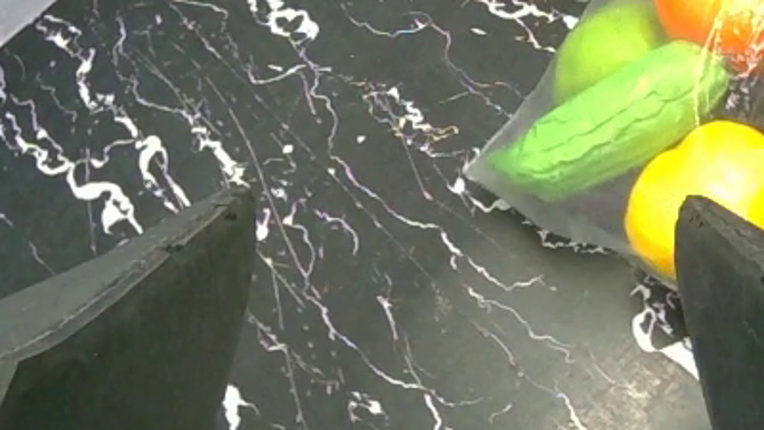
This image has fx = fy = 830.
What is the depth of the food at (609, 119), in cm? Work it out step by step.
Real span ≈ 4.4 cm
Opposite edges: (589, 86), (636, 165)
Apparent span = √((636 − 589)² + (165 − 86)²) = 92 px
Depth = focal length × real span ÷ apparent span = 830 × 4.4 ÷ 92 = 39.7 cm
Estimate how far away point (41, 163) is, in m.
0.56
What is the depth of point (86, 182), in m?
0.55
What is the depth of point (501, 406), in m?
0.42
